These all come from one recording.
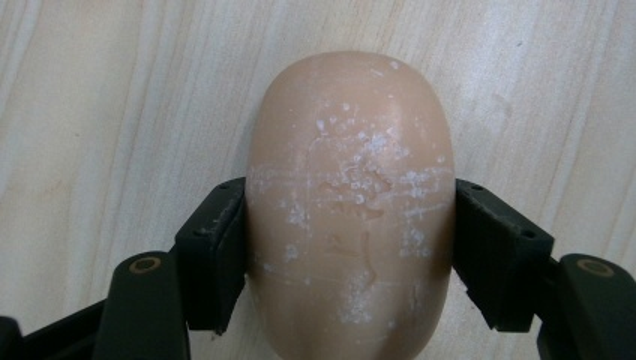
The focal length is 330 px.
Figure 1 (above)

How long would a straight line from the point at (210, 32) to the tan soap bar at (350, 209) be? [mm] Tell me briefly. 77 millimeters or so.
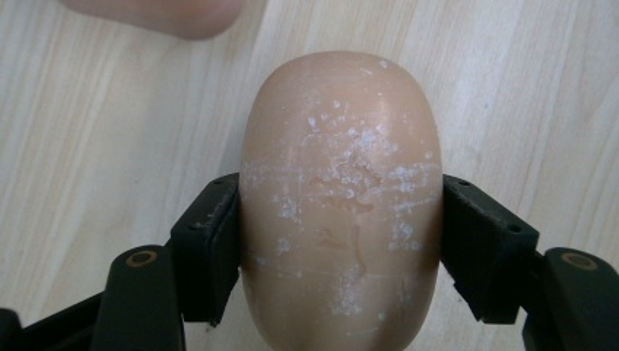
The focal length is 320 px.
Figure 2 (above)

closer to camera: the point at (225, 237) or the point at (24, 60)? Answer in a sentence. Pretty sure it's the point at (225, 237).
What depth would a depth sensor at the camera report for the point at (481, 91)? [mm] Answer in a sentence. The depth is 129 millimeters.
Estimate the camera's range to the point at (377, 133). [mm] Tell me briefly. Roughly 73 millimeters from the viewpoint.
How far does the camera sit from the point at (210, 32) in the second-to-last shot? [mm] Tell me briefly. About 105 millimeters from the camera.
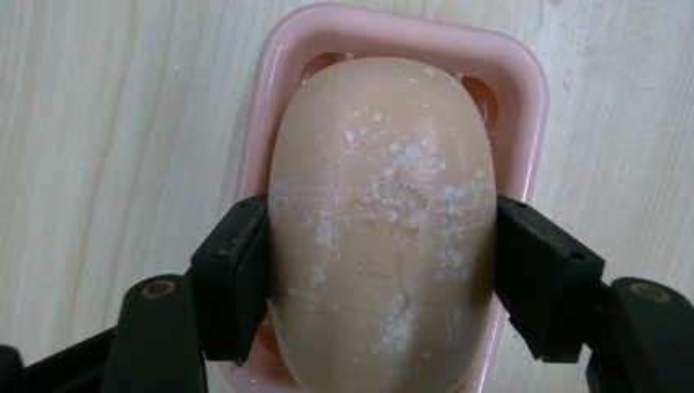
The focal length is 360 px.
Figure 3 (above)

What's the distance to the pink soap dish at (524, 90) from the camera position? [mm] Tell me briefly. 99 millimeters, roughly.
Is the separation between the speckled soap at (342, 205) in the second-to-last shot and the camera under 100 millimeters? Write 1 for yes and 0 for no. 1
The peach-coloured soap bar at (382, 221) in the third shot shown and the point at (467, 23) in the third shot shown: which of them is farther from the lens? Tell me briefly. The point at (467, 23) in the third shot shown.
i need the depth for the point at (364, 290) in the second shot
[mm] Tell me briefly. About 73 millimeters.
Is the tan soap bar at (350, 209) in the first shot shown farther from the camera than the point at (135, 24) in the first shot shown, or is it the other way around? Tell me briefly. Probably the point at (135, 24) in the first shot shown.
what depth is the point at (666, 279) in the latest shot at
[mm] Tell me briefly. About 134 millimeters.
